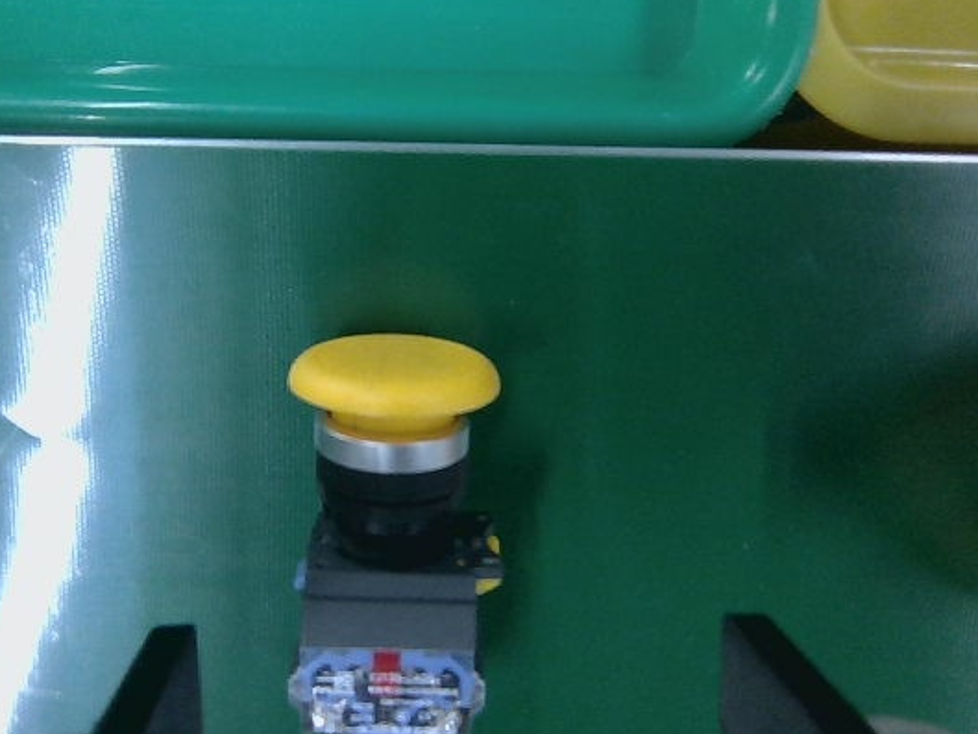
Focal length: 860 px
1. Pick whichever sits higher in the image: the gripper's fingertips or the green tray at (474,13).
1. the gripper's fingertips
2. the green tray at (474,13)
2
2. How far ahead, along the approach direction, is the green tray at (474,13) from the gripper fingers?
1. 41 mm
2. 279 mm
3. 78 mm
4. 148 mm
3
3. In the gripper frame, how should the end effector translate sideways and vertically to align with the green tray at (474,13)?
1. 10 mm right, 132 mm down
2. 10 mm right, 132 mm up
2
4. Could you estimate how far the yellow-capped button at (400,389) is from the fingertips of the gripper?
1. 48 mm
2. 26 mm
1
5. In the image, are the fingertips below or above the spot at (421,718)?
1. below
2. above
2
